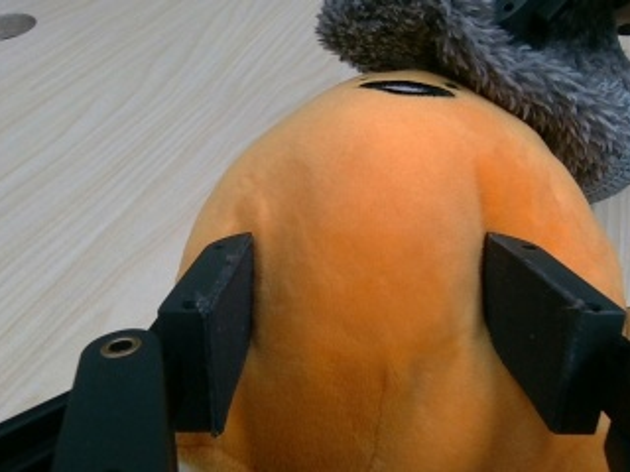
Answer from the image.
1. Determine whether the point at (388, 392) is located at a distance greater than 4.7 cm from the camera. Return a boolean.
true
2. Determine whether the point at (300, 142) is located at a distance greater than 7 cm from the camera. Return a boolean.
true
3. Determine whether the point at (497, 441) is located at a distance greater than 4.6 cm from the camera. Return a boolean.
true
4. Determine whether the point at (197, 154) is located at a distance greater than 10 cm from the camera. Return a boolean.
true
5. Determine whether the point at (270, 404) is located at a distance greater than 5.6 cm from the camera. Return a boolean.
true
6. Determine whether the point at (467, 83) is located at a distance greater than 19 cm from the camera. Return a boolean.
false
